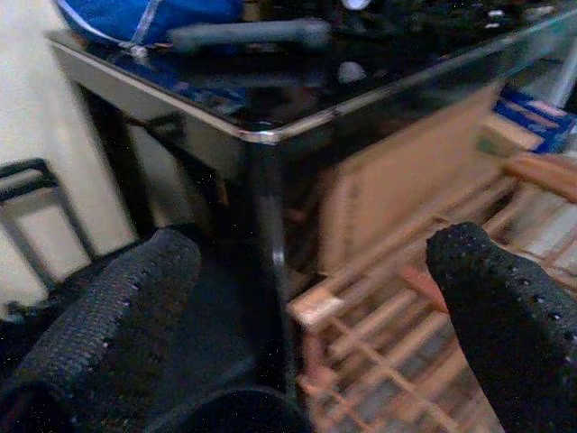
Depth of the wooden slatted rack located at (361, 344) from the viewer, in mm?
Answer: approx. 388 mm
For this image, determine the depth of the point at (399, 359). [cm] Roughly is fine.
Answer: approx. 37 cm
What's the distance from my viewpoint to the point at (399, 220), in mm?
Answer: approx. 591 mm
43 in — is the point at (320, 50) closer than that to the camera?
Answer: yes
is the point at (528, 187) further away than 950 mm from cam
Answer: no
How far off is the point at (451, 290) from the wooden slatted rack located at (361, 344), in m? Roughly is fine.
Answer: approx. 0.32 m
